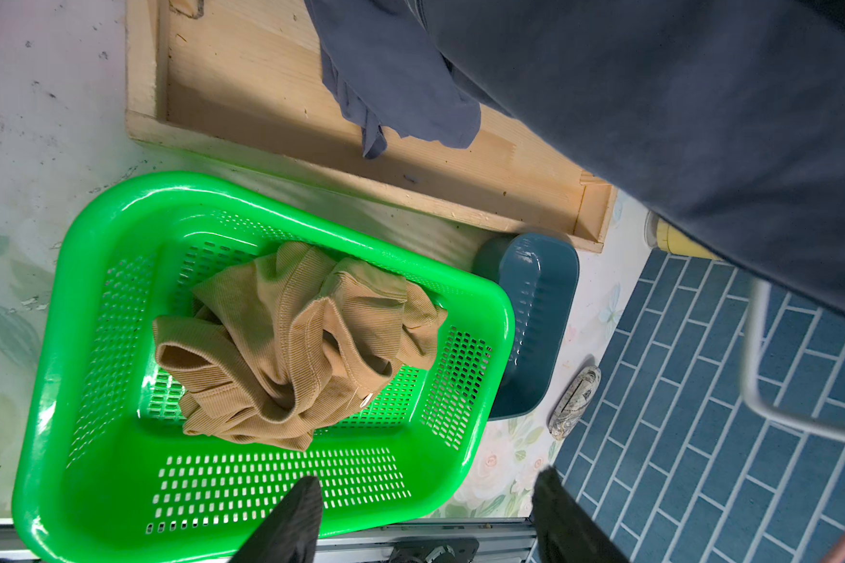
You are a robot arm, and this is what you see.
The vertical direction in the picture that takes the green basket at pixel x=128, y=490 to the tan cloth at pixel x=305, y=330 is up.
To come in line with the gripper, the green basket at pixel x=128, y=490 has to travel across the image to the right.
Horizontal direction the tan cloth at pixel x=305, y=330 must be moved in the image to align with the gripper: right.
